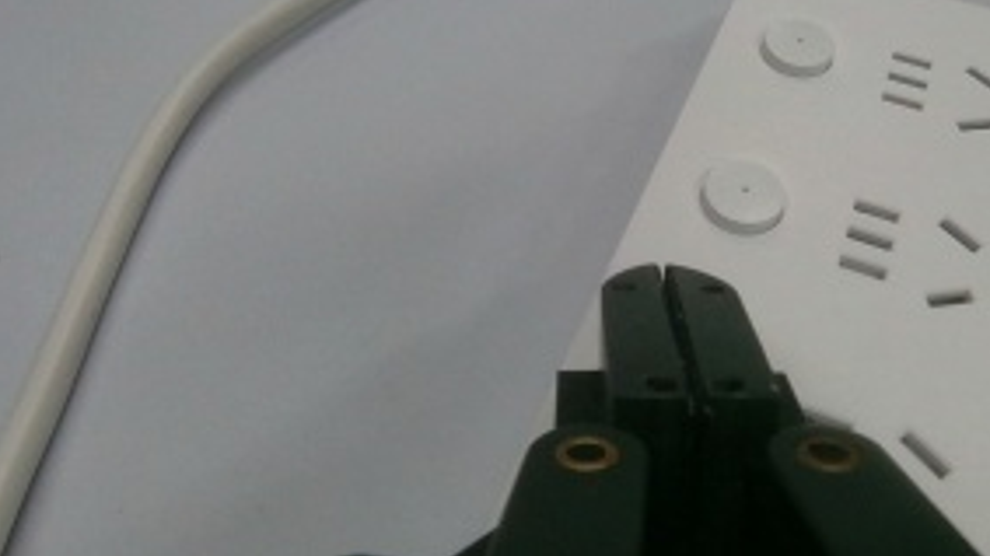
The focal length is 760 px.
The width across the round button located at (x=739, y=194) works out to 15 millimetres.
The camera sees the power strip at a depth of 135 millimetres.
